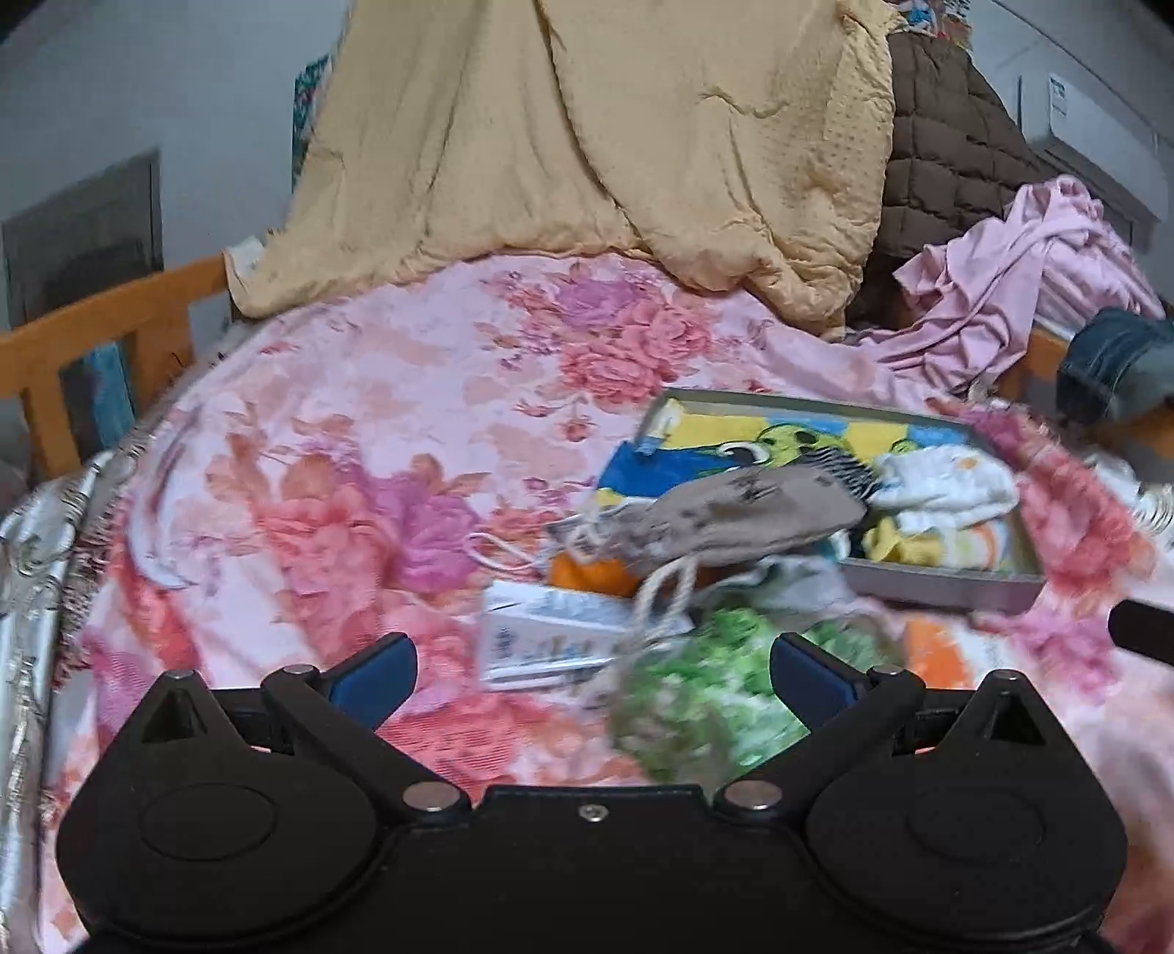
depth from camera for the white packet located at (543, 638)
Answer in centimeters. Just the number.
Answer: 26.3
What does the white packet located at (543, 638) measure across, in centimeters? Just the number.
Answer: 6.8
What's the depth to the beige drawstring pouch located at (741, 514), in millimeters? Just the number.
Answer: 272
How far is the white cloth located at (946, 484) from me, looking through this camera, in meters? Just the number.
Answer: 0.359
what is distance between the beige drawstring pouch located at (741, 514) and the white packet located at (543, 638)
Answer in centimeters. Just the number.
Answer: 11.7
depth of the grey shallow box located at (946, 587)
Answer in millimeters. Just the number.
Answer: 319
